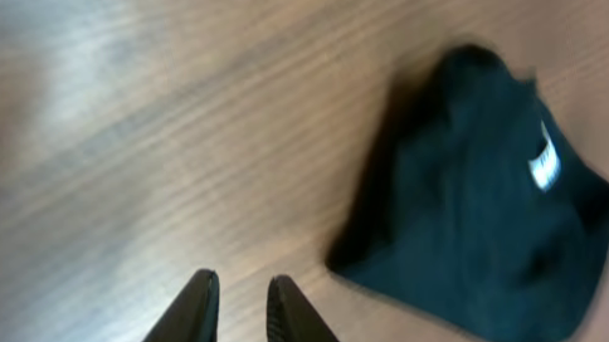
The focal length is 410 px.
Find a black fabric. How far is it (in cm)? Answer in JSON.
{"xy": [477, 245], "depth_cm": 27.2}
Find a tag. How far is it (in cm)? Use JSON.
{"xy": [544, 167], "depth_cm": 28.8}
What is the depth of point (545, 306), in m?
0.334
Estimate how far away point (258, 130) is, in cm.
20.8
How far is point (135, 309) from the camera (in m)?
0.189
